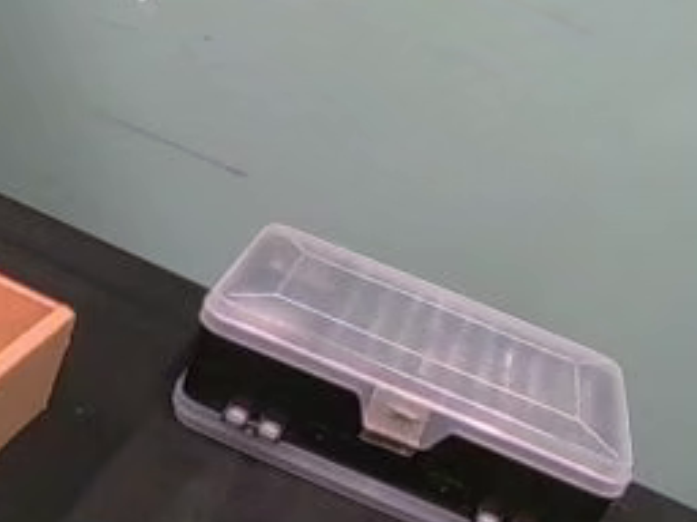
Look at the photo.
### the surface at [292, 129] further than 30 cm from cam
yes

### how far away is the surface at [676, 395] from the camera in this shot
roughly 72.7 cm

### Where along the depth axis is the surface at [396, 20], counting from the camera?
roughly 68.8 cm

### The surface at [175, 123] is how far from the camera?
roughly 74.9 cm

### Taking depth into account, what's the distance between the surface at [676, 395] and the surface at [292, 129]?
roughly 31.0 cm

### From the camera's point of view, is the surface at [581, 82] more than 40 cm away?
yes

